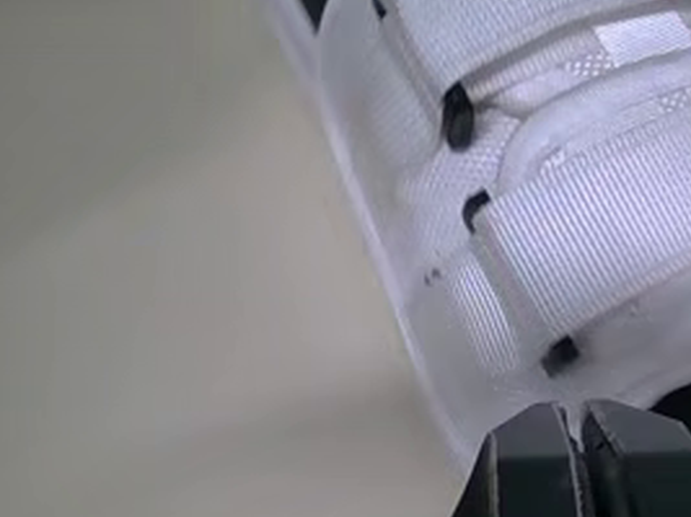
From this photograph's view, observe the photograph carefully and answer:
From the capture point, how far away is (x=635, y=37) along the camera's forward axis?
154 mm

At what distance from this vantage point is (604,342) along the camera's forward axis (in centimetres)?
13.6

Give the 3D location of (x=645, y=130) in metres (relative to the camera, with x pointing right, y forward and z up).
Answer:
(0.043, 0.144, 0.019)

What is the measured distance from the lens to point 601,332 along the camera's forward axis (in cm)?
13.5

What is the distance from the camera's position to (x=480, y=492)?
7.5 cm

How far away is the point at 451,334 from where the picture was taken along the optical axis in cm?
14.8

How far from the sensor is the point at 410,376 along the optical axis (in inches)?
7.20

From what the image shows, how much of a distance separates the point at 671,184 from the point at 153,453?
0.10 m

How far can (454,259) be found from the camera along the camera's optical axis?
149mm

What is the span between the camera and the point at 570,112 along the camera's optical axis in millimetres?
148

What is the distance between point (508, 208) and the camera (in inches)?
5.60

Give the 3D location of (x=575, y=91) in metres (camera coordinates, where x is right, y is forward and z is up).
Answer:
(0.034, 0.150, 0.025)

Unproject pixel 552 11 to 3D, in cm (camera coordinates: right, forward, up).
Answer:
(3.2, 15.6, 3.8)
